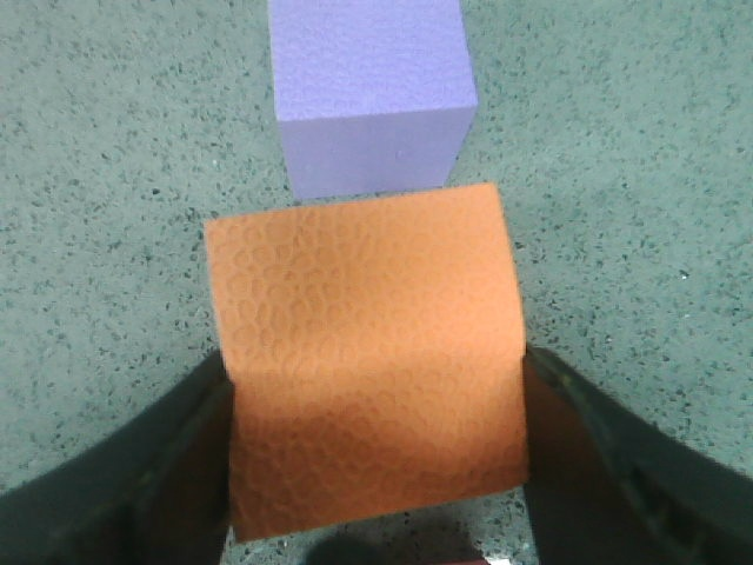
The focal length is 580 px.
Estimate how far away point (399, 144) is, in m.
0.192
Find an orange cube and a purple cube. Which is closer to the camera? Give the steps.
Orange cube: at (371, 360), depth ≈ 10.5 cm
Purple cube: at (366, 94), depth ≈ 17.8 cm
Comparison: 10.5 < 17.8
Answer: orange cube
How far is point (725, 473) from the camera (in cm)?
7.2
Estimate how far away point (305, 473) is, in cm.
10.2
